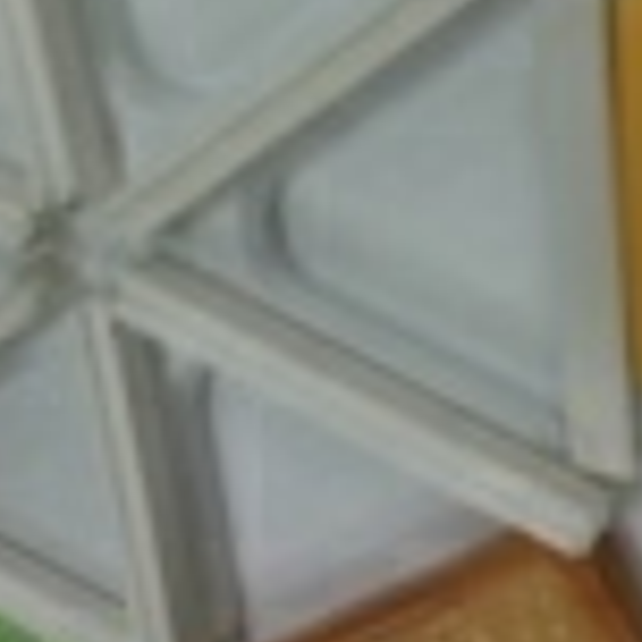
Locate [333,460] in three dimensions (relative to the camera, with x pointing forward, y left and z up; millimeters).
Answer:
(225, -2, -25)

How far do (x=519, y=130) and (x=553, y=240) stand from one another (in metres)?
0.018

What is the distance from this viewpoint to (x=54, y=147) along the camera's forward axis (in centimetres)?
19.9

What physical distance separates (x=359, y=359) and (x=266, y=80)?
46 millimetres

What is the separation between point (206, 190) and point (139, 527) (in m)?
0.064

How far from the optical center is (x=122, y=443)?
0.217 meters

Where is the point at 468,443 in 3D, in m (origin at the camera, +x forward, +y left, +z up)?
(0.195, -0.023, -0.019)

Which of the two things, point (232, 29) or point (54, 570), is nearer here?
point (232, 29)

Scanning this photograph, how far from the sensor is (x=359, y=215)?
205 mm

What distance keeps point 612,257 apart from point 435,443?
0.039 m

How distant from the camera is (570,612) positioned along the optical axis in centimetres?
20.0

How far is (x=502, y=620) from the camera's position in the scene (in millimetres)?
206

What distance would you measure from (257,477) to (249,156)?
6.8 centimetres

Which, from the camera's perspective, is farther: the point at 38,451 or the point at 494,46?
the point at 38,451

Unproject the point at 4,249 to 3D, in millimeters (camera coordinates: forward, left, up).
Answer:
(213, 51, 12)

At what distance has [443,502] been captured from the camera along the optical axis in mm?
218

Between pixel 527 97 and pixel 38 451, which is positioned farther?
pixel 38 451

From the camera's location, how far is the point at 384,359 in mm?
205

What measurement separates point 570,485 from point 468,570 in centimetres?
2.7

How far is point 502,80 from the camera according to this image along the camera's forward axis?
190mm

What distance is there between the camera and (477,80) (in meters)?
0.192
